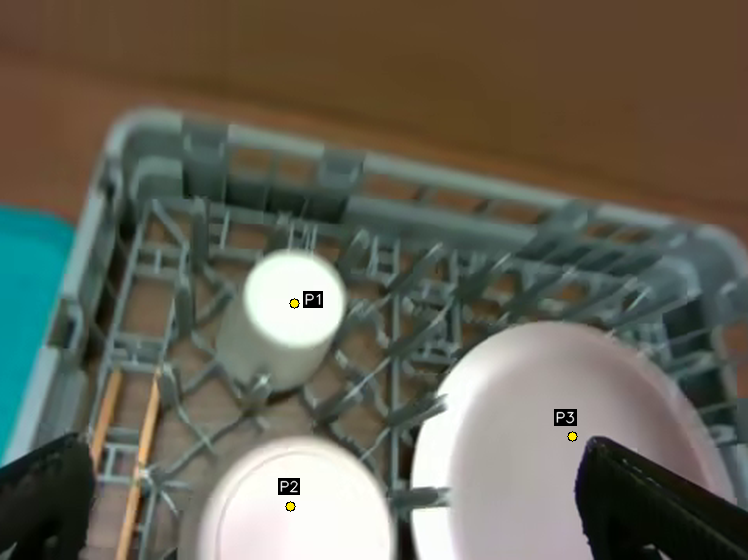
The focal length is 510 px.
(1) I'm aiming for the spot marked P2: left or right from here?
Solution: left
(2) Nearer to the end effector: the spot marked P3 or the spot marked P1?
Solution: the spot marked P1
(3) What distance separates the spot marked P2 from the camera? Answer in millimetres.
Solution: 252 millimeters
